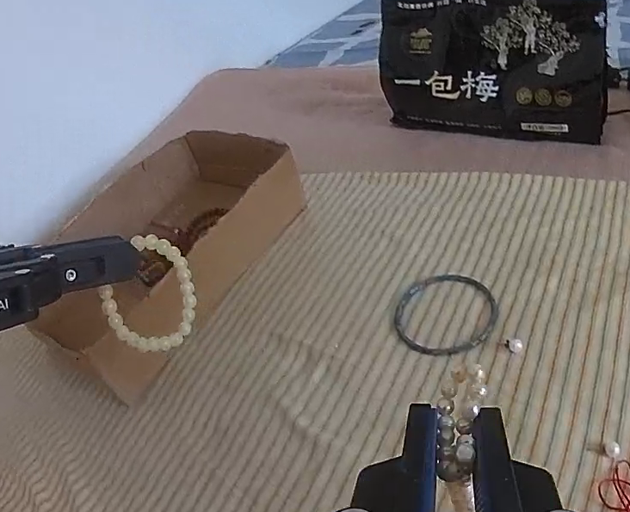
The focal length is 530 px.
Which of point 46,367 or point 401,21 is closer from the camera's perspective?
point 46,367

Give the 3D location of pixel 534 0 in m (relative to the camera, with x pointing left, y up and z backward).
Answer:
(-0.195, 0.248, -0.430)

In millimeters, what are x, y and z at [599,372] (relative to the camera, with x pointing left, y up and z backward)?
(-170, -71, -282)

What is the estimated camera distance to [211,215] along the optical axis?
0.520 m

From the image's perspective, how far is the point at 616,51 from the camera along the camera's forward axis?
2.175 feet

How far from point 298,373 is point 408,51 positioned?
35.7 centimetres

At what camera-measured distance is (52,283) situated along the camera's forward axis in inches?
7.85

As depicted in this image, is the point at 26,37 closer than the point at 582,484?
No

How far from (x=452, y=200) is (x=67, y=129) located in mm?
528

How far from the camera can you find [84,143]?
689 millimetres

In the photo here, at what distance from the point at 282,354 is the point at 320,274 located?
8.0cm

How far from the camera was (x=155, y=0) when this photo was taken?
28.67 inches

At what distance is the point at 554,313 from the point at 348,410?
0.493ft

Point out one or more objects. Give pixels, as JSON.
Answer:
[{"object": "pale bead bracelet", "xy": [150, 292]}]

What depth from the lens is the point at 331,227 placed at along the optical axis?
18.47 inches

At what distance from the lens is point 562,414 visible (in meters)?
0.271

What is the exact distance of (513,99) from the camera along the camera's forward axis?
1.578ft
